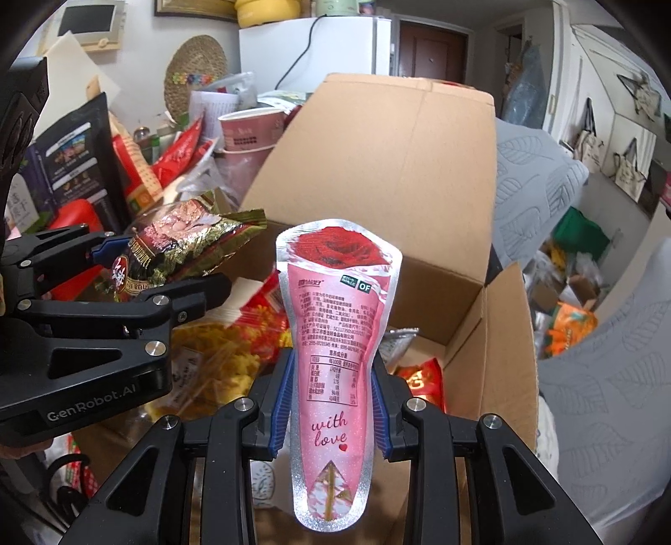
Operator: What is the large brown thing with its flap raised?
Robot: An open cardboard box
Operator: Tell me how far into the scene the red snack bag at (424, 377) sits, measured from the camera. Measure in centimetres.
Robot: I'd estimate 16.7 cm.
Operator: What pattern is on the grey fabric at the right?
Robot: It has a pattern of outlined leaves.
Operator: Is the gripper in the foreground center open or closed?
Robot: Closed on a packet
